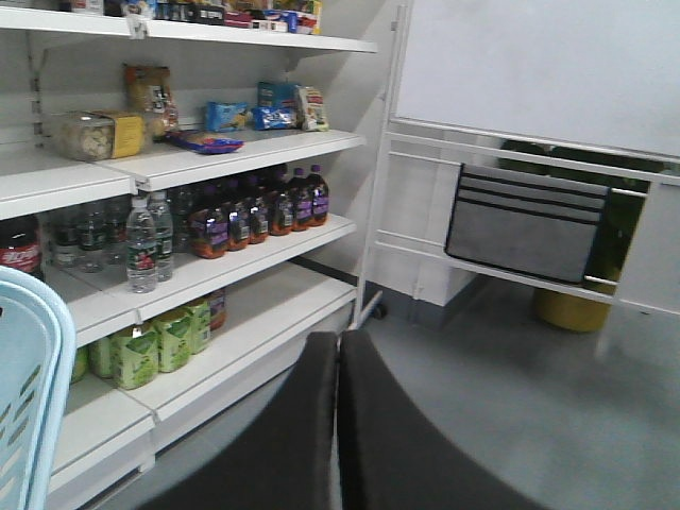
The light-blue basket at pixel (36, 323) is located 0.25 m from the end effector's fingertips.
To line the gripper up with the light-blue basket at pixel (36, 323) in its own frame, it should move 0.17 m left and 0.08 m down.
